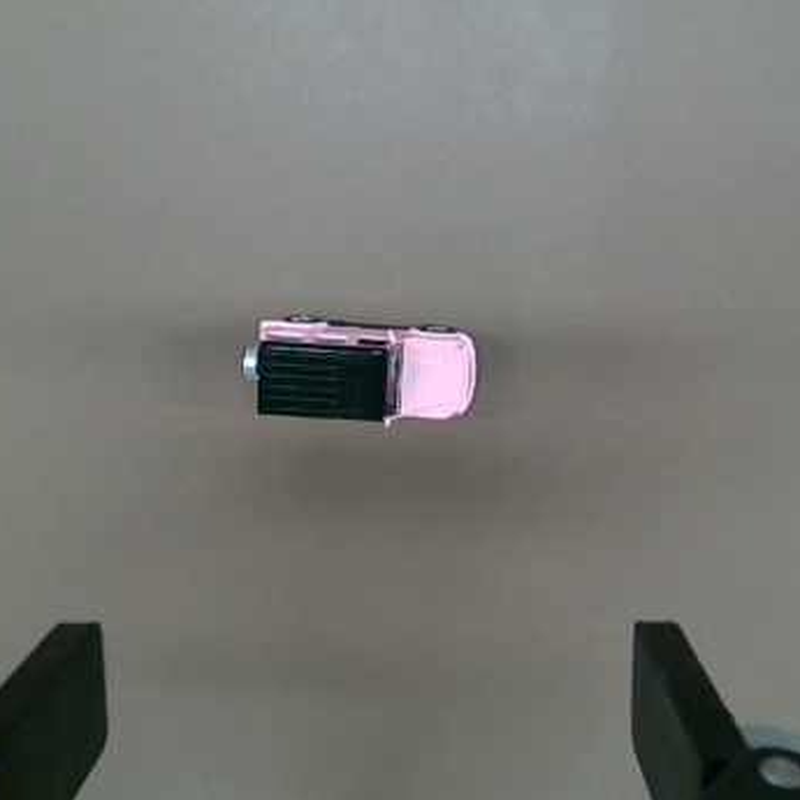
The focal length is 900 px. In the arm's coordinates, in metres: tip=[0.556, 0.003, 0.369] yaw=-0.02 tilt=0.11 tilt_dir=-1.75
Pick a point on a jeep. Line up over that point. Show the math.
Jeep: pixel (365, 372)
Where the gripper would land: (420, 280)
Gap right in the image ≈ -0.029 m
Gap up in the image ≈ -0.040 m
Image right, in the arm's axes = (cos(yaw), sin(yaw)) = (cos(-0.02), sin(-0.02)) = (1.000, -0.020)
Image up, in the arm's axes = (-sin(yaw), cos(yaw)) = (0.020, 1.000)
Move = gap right · image right + gap up · image up = -0.029 · (1.000, -0.020) + (-0.040) · (0.020, 1.000) = (-0.030, -0.039) m
Target = tip + move = (0.556, 0.003) + (-0.030, -0.039) = (0.526, -0.036) m
Length of the move = √((-0.030)² + (-0.039)²) = 0.049 m
Lined up before moving (within 0.02 m)? 0.049 ≥ 0.02, so no
